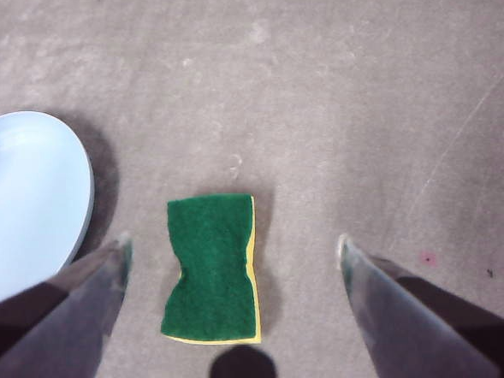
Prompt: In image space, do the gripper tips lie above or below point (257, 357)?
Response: The gripper tips appear above point (257, 357) in the photo.

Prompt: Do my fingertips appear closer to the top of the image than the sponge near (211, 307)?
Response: Yes.

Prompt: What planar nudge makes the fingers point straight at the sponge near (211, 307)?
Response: In the plane at right angles to the fingers, the tool must move to align with the sponge by 0.6 inches left and 4.1 inches down.

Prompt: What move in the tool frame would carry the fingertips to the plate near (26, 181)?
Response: In the gripper's frame, the offset from the fingertips to the plate near (26, 181) is 8.0 inches left, 2.9 inches down and 9.1 inches forward.

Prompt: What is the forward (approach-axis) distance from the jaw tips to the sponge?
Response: Moving straight along its axis, the tool tip reaches the level of the sponge after 3.6 inches.

